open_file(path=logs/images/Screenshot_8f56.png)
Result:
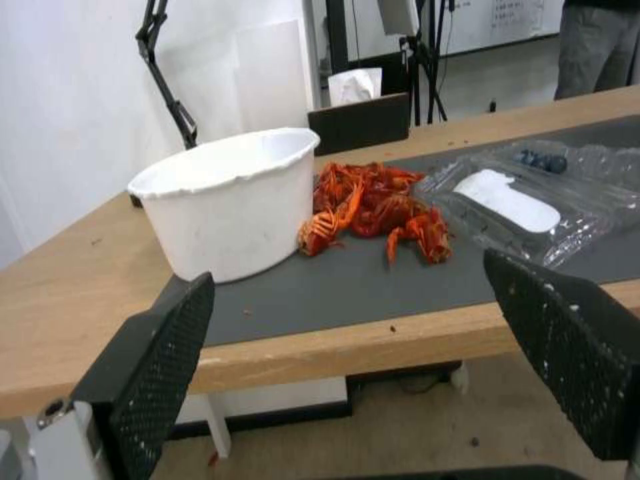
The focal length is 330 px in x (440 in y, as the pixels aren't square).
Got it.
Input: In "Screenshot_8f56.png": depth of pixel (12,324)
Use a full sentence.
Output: Seen from the camera, pixel (12,324) lies at a depth of 36.9 cm.
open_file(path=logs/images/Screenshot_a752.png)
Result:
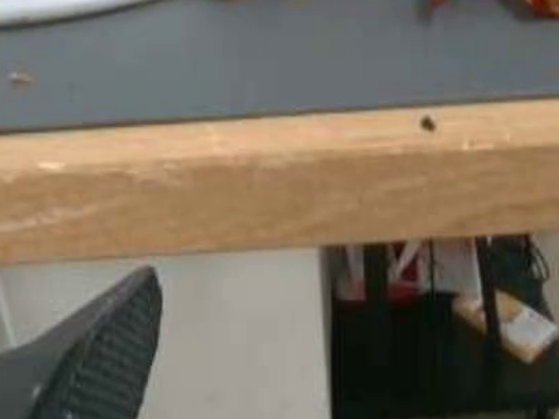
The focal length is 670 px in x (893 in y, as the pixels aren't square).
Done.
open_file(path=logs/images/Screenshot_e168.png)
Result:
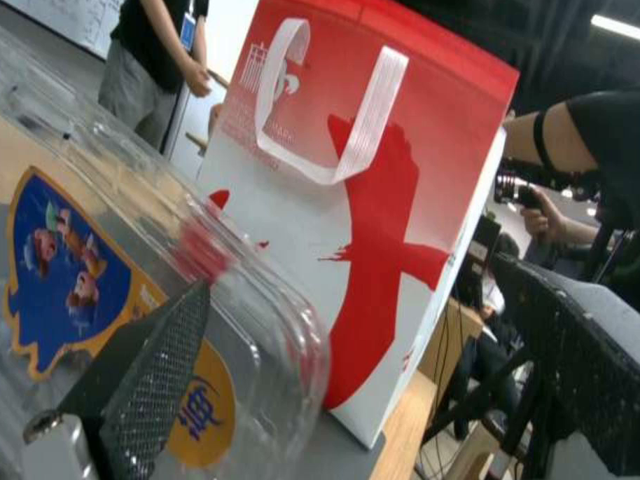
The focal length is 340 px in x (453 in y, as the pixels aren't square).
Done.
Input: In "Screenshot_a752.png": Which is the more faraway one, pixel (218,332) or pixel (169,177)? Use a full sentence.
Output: Of pixel (218,332) and pixel (169,177), the more distant from the viewpoint is pixel (218,332).
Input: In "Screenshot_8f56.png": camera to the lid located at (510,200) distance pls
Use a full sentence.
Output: The distance from the camera to the lid located at (510,200) comes out to 34.6 cm.
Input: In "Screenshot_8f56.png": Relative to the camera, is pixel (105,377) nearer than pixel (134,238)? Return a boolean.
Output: true
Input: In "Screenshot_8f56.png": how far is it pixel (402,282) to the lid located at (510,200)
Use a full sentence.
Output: In the real scene, pixel (402,282) and the lid located at (510,200) are separated by 14.3 cm, point to point.
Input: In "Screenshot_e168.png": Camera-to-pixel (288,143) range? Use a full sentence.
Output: The picture puts pixel (288,143) at a depth of 33.9 cm.
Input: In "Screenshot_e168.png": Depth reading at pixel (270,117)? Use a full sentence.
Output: The picture puts pixel (270,117) at a depth of 34.5 cm.
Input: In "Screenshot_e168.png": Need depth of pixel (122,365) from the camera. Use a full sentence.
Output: Pixel (122,365) appears at a camera distance of 7.5 cm.
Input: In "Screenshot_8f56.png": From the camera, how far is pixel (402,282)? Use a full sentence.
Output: From the lens, pixel (402,282) is about 31.2 cm away.
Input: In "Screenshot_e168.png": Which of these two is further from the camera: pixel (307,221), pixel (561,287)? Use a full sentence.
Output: For pixel (307,221) versus pixel (561,287), the deeper object is pixel (307,221).
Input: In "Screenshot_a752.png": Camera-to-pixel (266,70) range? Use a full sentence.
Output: The camera sees pixel (266,70) at a depth of 22.6 cm.
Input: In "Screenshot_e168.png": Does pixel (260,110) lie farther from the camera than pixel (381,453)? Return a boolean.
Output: true
